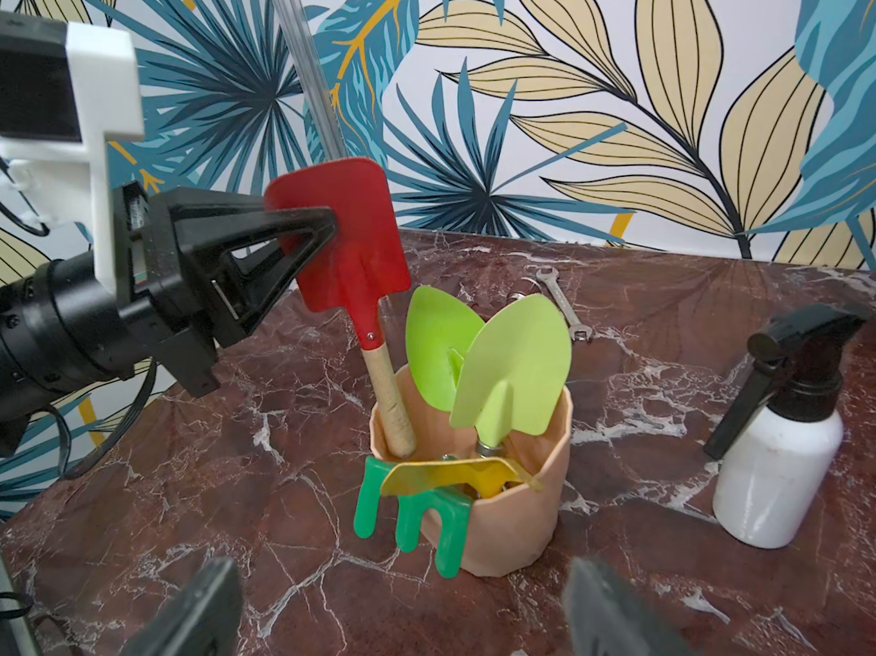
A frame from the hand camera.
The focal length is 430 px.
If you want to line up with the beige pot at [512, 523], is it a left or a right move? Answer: Right.
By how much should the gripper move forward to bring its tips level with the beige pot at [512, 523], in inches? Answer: 5.0 inches.
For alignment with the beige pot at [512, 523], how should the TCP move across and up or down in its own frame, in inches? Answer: 2.6 inches to the right / 5.0 inches down.
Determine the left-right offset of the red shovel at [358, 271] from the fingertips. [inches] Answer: 1.1 inches to the left.
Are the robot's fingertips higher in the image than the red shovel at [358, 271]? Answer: No.
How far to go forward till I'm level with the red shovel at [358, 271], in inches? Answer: 7.4 inches.
